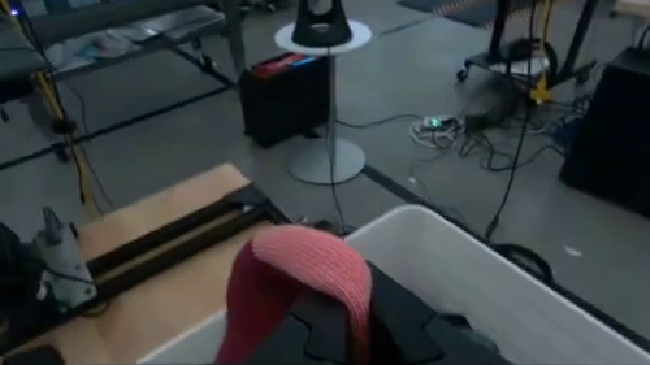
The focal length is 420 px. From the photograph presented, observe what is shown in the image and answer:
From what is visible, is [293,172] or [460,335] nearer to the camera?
[460,335]

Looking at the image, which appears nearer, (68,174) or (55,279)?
(55,279)

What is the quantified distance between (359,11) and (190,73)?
1.778 meters

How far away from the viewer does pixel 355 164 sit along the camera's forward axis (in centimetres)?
206.0

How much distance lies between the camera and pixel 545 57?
2.367 m

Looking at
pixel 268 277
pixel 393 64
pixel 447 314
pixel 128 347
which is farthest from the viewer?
pixel 393 64

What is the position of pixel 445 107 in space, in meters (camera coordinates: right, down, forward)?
(0.700, -0.439, 2.533)

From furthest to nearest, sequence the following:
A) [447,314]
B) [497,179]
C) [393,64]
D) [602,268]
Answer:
[393,64], [497,179], [602,268], [447,314]

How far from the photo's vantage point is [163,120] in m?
2.479

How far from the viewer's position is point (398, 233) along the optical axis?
0.412 meters

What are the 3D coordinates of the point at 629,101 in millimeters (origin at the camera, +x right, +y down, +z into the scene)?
(1176, -310, 1689)

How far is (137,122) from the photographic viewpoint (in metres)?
2.454

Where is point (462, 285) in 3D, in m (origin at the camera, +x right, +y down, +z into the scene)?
(0.128, 0.096, 0.397)

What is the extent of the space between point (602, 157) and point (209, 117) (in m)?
1.977

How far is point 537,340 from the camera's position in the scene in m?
0.350

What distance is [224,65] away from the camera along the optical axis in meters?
2.960

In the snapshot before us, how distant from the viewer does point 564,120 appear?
2.275 meters

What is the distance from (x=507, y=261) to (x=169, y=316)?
0.433 meters

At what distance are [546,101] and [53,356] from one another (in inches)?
97.69

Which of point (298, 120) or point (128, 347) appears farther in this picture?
point (298, 120)

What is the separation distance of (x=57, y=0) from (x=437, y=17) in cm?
287.7

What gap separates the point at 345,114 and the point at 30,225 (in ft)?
5.504

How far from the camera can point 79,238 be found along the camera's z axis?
0.656 metres
